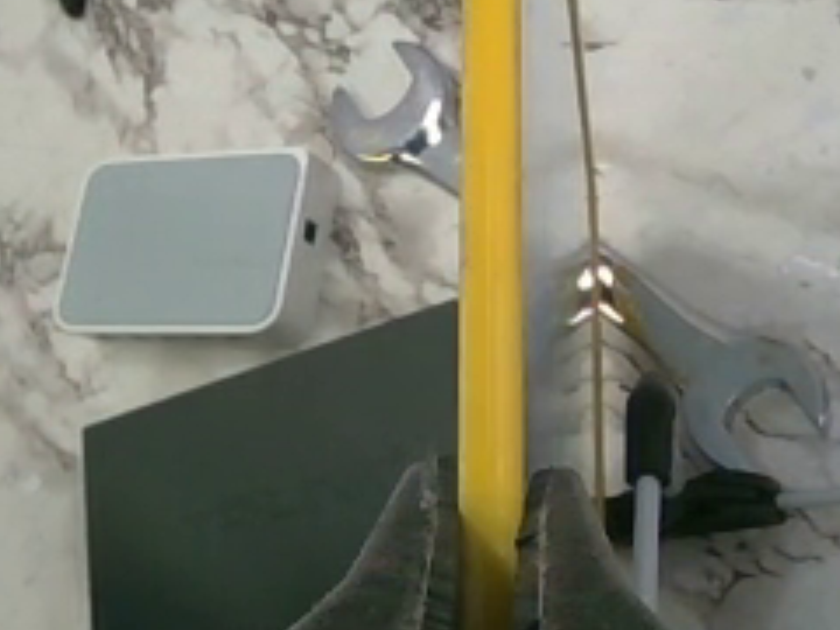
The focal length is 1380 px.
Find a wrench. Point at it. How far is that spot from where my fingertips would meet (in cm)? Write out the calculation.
Where the fingertips would meet: pixel (513, 498), depth: about 14.9 cm
Wrench: pixel (421, 134), depth: about 49.1 cm
Ahead = object depth - fingertip depth = 49.1 - 14.9 = 34.2 cm
Right of the fingertips: about -4.6 cm
Down from the fingertips: about -8.5 cm
Distance = sqrt(ahead^2 + right^2 + down^2) = sqrt(34.2^2 + (-4.6)^2 + (-8.5)^2) = 35.5 cm
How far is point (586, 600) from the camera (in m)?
0.10
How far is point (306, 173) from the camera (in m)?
0.49
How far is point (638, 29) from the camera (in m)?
0.47
